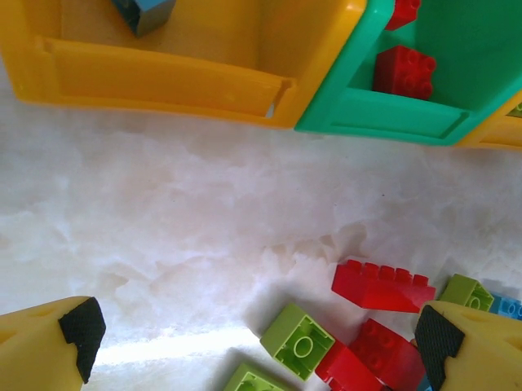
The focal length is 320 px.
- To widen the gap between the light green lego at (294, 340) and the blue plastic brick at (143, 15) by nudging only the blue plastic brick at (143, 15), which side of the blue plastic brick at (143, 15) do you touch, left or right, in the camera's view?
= right
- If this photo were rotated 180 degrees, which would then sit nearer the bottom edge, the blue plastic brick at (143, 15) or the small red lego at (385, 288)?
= the blue plastic brick
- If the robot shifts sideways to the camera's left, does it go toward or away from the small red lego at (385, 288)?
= away from
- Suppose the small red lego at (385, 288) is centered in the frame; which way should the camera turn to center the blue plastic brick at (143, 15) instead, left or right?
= left
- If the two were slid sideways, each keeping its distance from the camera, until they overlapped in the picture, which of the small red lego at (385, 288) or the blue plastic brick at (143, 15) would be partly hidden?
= the small red lego
